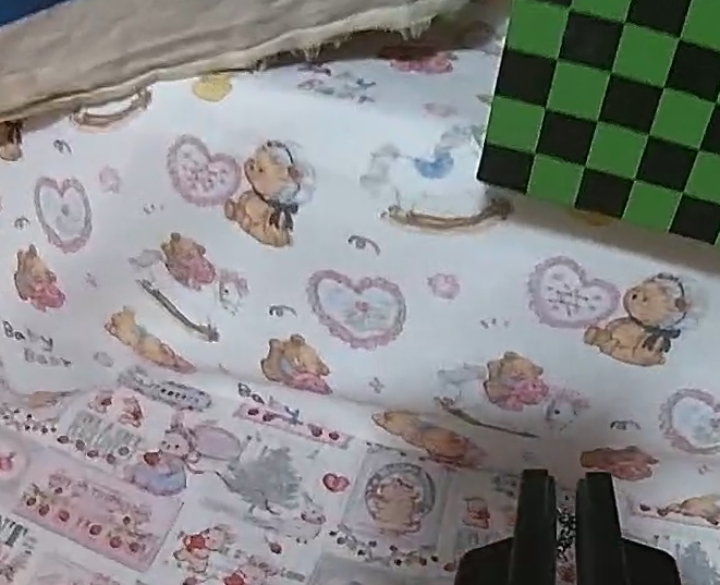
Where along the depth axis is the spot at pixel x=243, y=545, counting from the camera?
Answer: 23.5 centimetres
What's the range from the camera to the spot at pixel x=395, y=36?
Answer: 23.8 centimetres
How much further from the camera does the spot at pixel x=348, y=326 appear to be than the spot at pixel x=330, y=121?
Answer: 3.2 centimetres
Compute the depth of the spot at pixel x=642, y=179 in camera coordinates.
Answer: 15.7 centimetres
